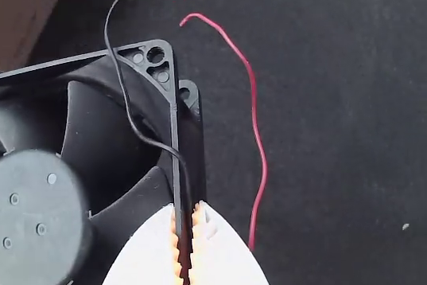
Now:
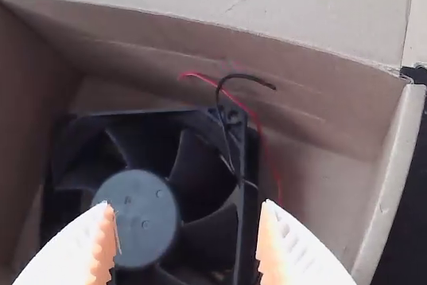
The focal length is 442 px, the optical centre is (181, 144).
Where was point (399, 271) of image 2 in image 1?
out of view
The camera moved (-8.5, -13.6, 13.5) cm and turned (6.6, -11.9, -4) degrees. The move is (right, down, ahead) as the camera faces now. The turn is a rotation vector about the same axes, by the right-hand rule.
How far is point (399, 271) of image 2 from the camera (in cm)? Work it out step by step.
Same point in image 1: out of view, so can't triangulate
Depth by eye: about 16.7 cm
